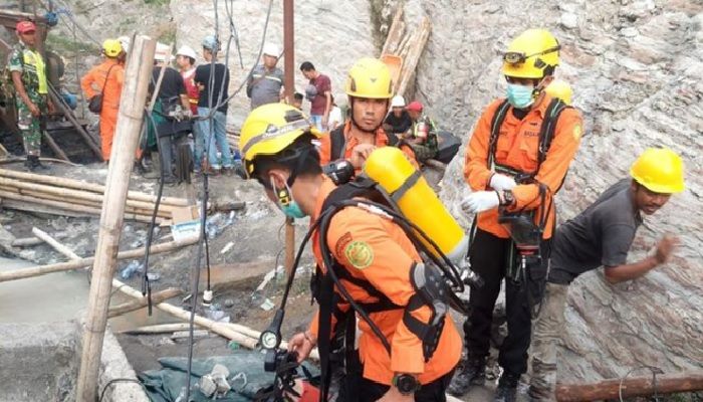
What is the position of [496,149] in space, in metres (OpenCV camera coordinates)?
(1.00, -0.36, 4.00)

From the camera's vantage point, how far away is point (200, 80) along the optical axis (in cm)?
952

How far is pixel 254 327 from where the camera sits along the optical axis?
20.8 ft

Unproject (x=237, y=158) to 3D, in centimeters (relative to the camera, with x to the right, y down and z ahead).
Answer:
(-213, -80, 1080)

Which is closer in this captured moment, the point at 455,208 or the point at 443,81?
the point at 455,208

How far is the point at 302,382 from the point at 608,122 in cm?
419

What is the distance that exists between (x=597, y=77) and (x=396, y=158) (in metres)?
4.85

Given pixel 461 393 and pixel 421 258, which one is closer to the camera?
pixel 421 258

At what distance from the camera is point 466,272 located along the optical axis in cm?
284

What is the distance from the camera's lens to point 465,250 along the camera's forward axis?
2785mm

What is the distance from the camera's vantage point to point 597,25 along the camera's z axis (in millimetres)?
7207

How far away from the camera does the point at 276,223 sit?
28.0 ft

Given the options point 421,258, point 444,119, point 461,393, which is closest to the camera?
point 421,258

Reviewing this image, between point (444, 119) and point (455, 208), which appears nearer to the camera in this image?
point (455, 208)

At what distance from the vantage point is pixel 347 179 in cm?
305

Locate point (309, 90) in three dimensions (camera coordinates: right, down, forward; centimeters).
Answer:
(-80, -212, 1117)

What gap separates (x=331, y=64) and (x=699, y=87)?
409 inches

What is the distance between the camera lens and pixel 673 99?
5121 millimetres

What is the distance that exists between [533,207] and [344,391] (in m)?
1.65

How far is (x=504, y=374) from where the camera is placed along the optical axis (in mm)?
4070

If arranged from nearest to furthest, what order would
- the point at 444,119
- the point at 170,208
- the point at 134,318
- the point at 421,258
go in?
the point at 421,258 → the point at 134,318 → the point at 170,208 → the point at 444,119

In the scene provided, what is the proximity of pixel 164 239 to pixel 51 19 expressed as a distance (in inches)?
234

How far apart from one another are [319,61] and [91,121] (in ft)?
18.5
